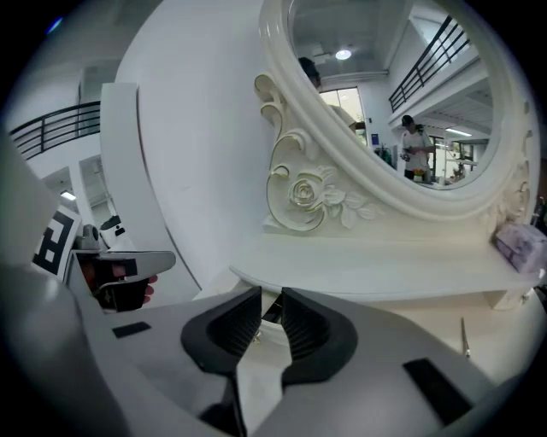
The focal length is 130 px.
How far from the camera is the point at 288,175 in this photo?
0.227 metres

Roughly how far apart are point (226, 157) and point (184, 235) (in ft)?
1.776

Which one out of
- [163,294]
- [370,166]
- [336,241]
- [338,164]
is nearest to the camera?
[370,166]

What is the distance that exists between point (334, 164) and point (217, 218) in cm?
38.5

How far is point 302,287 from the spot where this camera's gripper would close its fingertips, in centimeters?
7.1

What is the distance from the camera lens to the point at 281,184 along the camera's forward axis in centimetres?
24.0

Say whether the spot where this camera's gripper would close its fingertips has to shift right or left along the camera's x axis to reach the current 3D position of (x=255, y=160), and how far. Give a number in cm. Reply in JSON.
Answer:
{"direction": "left", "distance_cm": 3.5}

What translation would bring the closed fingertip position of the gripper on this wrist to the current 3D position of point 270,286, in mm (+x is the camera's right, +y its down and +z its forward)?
(3, 34, 63)

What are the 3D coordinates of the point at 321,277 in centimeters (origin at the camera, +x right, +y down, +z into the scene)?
(6.5, 7.3, 16.2)

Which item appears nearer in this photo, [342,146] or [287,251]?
[342,146]

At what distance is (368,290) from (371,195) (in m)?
0.143

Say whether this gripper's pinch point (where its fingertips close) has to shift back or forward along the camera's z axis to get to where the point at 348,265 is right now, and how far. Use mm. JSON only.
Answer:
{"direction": "forward", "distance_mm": 65}

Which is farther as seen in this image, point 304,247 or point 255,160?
point 255,160

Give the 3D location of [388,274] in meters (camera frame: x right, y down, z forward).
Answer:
(0.156, 0.068, 0.134)

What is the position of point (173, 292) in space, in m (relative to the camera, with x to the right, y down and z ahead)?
(-0.735, 0.506, 0.749)

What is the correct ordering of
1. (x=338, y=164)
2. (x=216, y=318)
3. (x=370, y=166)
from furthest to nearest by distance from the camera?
(x=338, y=164) → (x=370, y=166) → (x=216, y=318)

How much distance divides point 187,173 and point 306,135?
0.432 m

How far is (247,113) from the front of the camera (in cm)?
23.5

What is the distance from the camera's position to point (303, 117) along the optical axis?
0.526 feet

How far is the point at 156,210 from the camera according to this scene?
2.174 feet

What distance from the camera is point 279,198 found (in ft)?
0.837

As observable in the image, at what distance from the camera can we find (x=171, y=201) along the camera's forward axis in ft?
1.807

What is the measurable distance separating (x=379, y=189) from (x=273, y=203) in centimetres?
19.1

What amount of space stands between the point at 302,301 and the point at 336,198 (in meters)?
0.181

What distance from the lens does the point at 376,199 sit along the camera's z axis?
176mm

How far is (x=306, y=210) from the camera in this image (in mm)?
222
